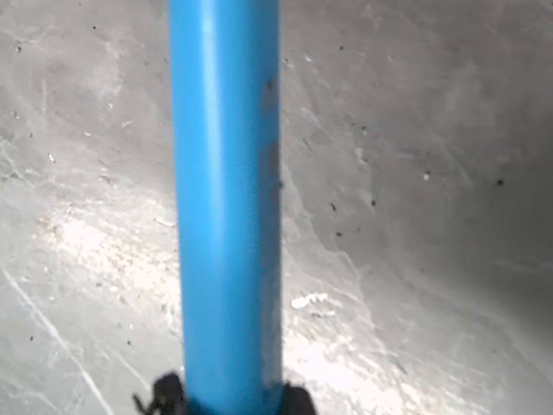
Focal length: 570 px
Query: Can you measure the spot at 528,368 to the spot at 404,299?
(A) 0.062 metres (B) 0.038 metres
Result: (B)
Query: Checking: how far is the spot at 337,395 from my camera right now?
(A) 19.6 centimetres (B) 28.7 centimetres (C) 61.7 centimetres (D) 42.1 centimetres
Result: (A)
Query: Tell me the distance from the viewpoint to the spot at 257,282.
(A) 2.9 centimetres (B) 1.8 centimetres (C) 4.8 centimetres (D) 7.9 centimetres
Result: (D)
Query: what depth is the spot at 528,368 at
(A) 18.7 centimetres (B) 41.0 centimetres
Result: (A)
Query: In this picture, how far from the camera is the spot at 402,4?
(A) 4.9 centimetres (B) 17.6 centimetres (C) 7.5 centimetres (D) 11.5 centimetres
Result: (B)
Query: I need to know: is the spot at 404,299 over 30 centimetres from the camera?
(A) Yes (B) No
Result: (B)
